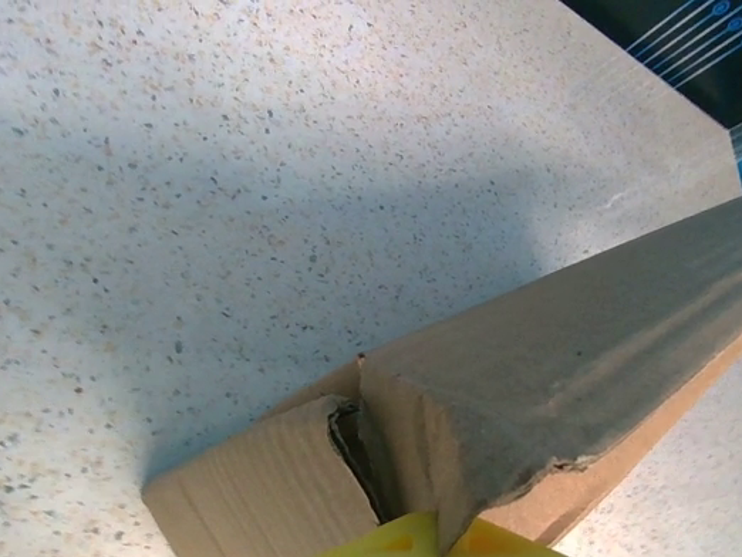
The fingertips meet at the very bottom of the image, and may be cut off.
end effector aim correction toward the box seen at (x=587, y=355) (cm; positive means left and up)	-3, 2
